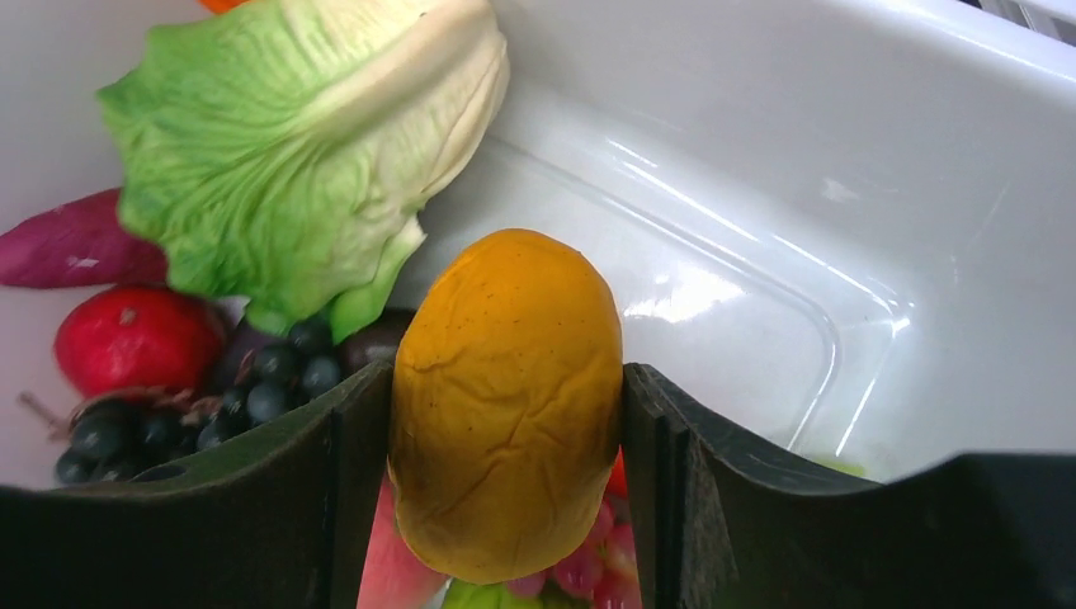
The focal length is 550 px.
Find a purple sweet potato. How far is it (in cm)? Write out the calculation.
Pixel: (69, 248)
Edges: (79, 200), (84, 286)
Apparent size = sqrt((84 - 79)^2 + (286 - 200)^2) = 86 px
True size ≈ 3.8 cm
Distance = focal length * true size / apparent size = 550 * 3.8 / 86 = 24.3 cm
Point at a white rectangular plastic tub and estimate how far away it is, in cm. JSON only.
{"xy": [793, 159], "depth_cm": 21.6}
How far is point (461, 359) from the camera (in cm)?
11.9
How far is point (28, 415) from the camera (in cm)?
25.6
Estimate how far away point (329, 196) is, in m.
0.218
